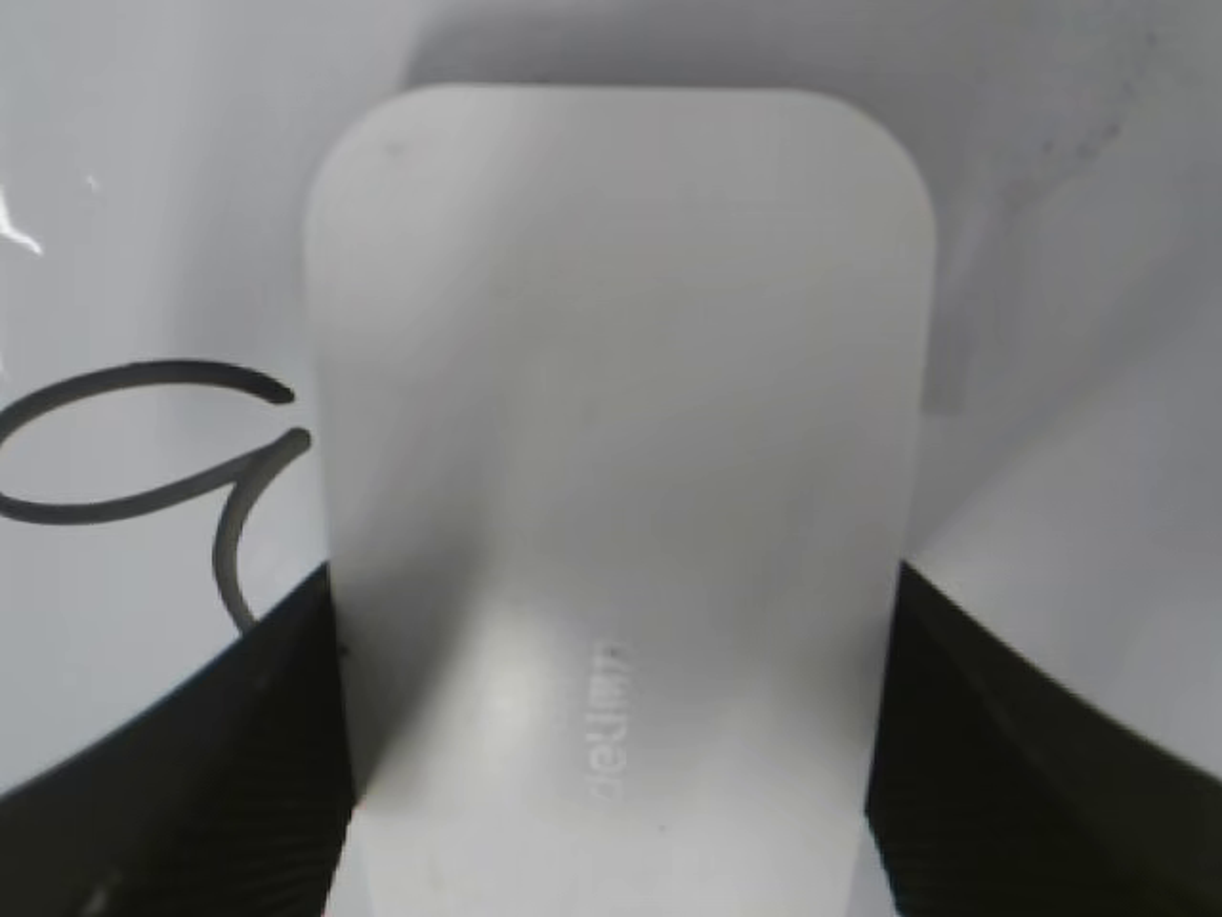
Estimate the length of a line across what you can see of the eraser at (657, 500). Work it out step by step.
Actual size ≈ 6.0 cm
Edge pixels: (327, 500), (905, 500)
Apparent size = 905 − 327 = 578 px
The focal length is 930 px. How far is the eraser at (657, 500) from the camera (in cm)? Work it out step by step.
Distance from the camera = focal length × actual size / apparent size = 930 × 6.0 / 578 = 9.7 cm
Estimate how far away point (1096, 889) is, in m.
0.061
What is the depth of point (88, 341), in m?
0.143
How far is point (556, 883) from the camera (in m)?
0.112
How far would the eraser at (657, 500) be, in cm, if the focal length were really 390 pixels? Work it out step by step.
Distance from the camera = focal length × actual size / apparent size = 390 × 6.0 / 578 = 4.0 cm
